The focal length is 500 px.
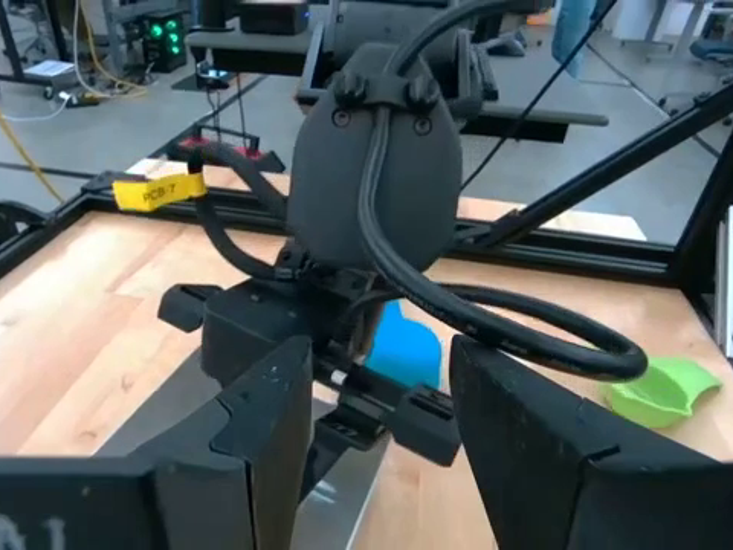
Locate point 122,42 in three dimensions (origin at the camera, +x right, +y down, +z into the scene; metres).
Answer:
(-2.262, -2.160, 4.434)

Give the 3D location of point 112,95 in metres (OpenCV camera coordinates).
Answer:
(-2.072, -1.461, 3.888)

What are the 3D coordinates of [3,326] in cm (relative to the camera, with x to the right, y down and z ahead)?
(-33.2, 4.7, 42.7)

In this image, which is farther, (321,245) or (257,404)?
(321,245)

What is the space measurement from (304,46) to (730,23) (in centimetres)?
517.2

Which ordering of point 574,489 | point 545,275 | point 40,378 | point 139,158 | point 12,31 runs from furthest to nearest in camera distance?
point 12,31
point 139,158
point 545,275
point 40,378
point 574,489

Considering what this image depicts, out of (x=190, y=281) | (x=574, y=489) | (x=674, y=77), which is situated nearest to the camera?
(x=574, y=489)

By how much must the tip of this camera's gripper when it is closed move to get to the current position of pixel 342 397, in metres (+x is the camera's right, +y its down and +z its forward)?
(-0.015, 0.040, 0.132)

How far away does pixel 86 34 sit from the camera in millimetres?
4176

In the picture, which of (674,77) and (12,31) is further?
(674,77)

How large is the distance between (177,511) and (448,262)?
55.2 cm

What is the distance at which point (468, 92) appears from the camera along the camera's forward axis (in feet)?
0.71

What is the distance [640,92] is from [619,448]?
17.142 ft

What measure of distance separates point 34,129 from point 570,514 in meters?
4.05

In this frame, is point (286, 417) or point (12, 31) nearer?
point (286, 417)

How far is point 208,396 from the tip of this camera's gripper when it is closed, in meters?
0.26

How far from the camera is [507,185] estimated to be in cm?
264.0

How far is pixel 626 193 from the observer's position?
280.5 cm

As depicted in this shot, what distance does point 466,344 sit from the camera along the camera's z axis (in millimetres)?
102

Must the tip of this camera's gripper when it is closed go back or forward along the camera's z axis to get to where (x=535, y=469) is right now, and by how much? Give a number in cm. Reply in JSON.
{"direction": "back", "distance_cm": 3.8}

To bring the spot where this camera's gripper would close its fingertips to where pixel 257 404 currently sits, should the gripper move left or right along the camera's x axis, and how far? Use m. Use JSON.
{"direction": "left", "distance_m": 0.020}

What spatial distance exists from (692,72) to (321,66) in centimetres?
562.7

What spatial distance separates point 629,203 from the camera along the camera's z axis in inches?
105.98

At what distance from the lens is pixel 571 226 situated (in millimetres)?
668

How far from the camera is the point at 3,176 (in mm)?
2633

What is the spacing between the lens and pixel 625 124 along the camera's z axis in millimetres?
3757

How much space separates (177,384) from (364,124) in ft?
0.73
